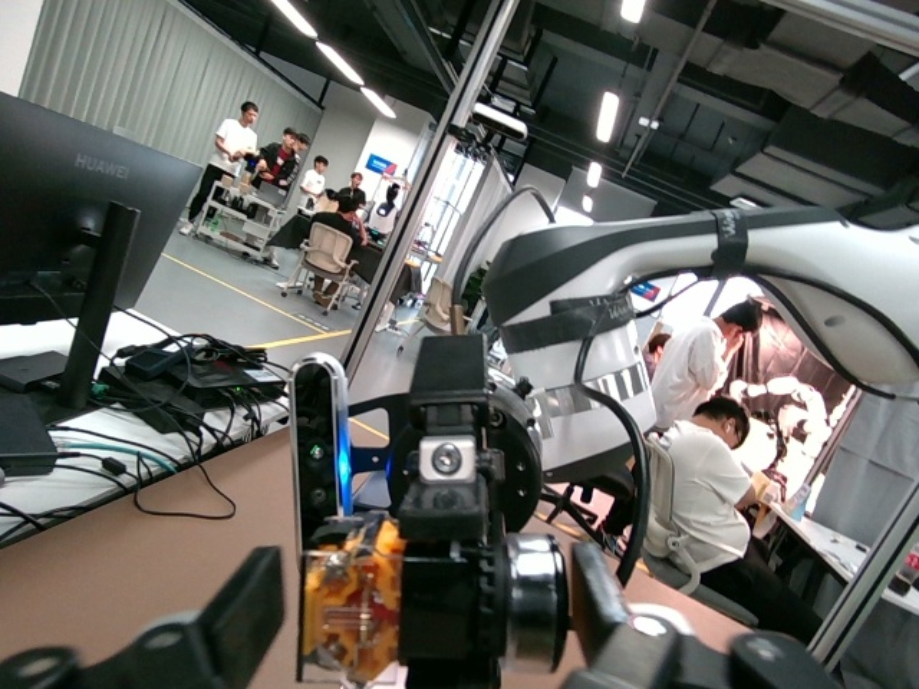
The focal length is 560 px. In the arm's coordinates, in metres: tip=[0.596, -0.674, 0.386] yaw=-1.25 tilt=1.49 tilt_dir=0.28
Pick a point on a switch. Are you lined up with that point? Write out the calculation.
Switch: pixel (349, 602)
Where the gripper would land if it went straight down: (429, 561)
Error right in the image ≈ -0.017 m
Error up in the image ≈ -0.017 m
Image right, in the arm's axes = (cos(yaw), sin(yaw)) = (cos(-1.25), sin(-1.25)) = (0.315, -0.949)
Image up, in the arm's axes = (-sin(yaw), cos(yaw)) = (0.949, 0.315)
Move = error right × image right + error up × image up = -0.017 × (0.315, -0.949) + (-0.017) × (0.949, 0.315) = (-0.021, 0.011) m
New position = tip + move = (0.596, -0.674) + (-0.021, 0.011) = (0.575, -0.663) m
Distance to move = √((-0.021)² + 0.011²) = 0.024 m
Lined up (within 0.02 m)? 0.024 ≥ 0.02, so no
